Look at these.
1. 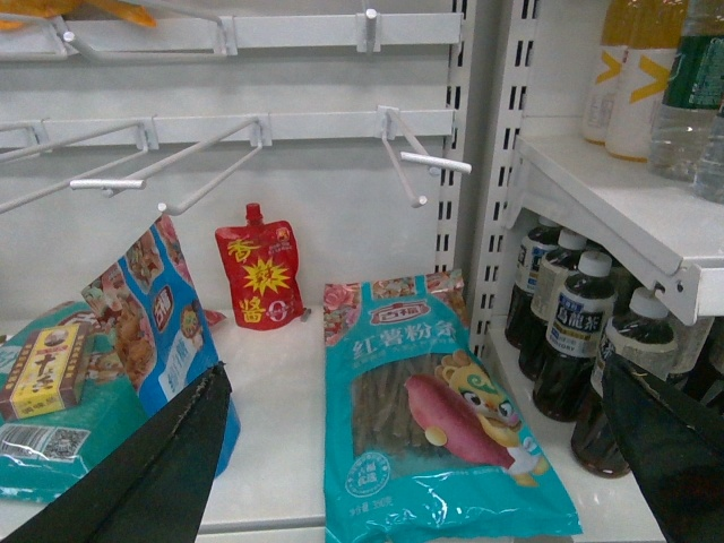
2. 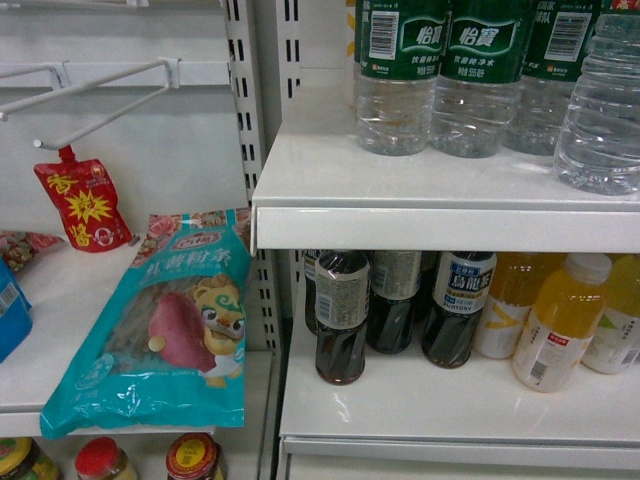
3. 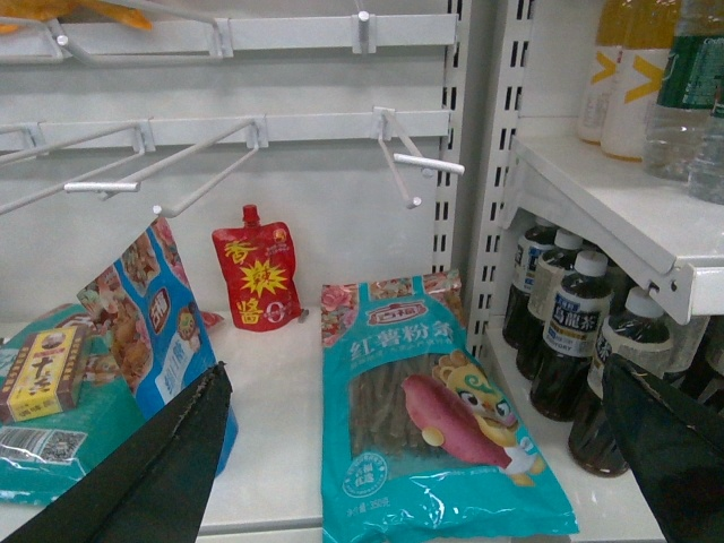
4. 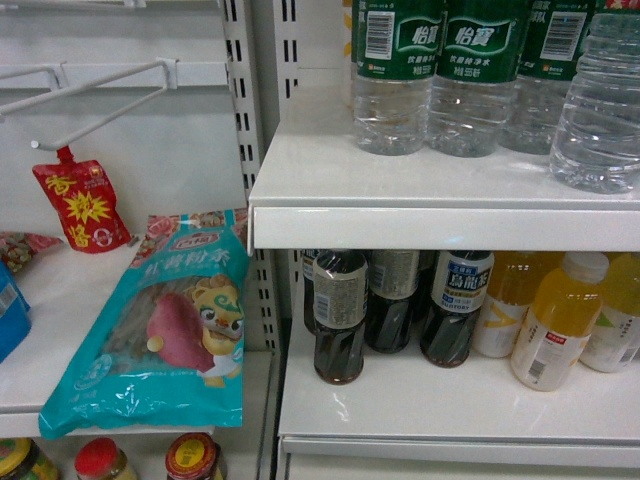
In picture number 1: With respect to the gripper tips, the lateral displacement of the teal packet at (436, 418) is 2.1 inches right.
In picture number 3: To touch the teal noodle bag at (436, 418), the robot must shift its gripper 2.1 inches right, 10.1 inches down and 8.8 inches forward.
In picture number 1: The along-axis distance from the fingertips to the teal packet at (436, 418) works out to 8.8 inches.
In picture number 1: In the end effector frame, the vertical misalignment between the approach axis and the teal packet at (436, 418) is 10.1 inches down.
